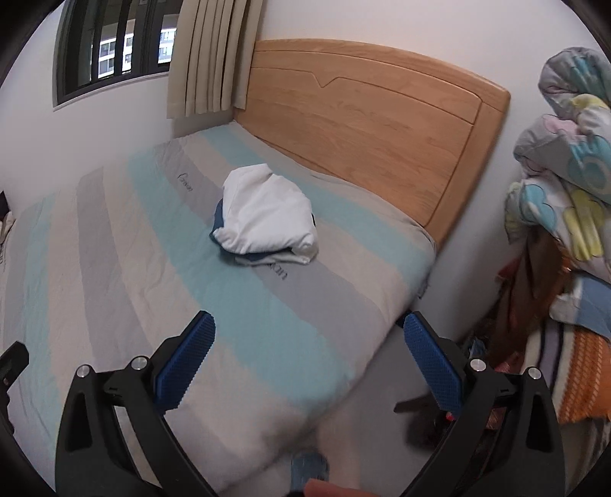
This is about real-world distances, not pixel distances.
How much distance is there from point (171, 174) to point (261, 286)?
69.2 cm

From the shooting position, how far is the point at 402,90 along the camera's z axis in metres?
0.60

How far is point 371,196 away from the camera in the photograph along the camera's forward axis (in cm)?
82.0

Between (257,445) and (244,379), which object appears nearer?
(257,445)

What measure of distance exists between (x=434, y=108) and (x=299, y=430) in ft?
2.92

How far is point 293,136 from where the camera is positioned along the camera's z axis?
981 mm

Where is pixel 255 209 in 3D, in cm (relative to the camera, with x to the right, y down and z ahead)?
(-14.1, -10.1, 57.3)

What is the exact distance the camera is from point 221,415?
1.016 ft

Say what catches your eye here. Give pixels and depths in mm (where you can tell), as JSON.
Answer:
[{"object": "wooden headboard", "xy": [366, 115], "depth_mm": 726}, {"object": "striped bed", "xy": [134, 249], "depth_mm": 530}, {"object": "folded white garment", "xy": [267, 210], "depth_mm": 575}, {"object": "bundled cartoon-print quilt", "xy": [568, 172]}]

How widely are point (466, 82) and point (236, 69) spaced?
3.649ft

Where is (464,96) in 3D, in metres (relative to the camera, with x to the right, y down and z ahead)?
(0.448, -0.454, 0.483)

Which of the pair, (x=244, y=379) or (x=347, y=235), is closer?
(x=244, y=379)

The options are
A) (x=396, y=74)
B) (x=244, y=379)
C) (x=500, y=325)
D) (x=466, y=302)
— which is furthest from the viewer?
(x=466, y=302)

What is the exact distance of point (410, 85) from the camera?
1.890ft

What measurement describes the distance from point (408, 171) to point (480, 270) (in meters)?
0.45

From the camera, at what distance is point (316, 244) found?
0.57 meters

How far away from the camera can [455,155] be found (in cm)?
58.7

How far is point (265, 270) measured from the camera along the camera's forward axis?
0.54 m
